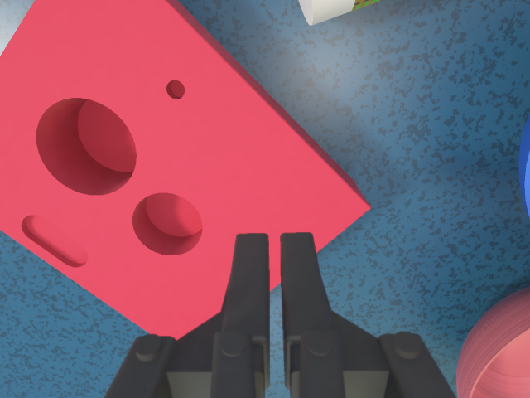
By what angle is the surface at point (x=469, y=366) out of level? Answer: 82 degrees
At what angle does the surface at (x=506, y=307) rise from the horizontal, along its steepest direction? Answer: 64 degrees
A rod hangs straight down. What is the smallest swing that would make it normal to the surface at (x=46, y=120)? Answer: 90 degrees
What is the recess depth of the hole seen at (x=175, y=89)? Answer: 0.7 centimeters
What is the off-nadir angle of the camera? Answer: 23 degrees
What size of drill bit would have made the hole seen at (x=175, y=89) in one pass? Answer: 0.7 centimeters
